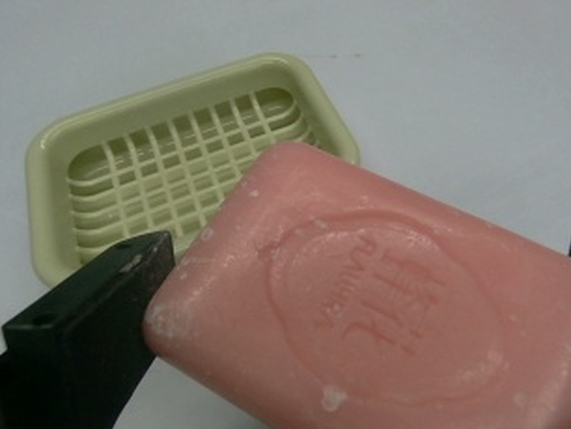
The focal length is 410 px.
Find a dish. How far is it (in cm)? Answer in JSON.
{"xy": [183, 159], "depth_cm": 17.4}
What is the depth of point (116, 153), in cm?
18.0
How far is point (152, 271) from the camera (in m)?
0.079
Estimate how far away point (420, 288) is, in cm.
6.6
